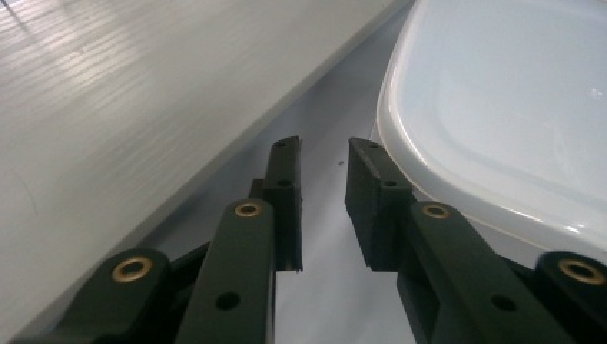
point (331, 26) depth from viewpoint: 7 in
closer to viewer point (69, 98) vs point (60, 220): Point (60, 220)
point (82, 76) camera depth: 6 in
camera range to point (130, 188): 5 in
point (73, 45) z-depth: 6 in
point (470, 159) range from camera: 6 in
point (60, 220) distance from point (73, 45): 4 in
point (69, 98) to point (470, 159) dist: 8 in
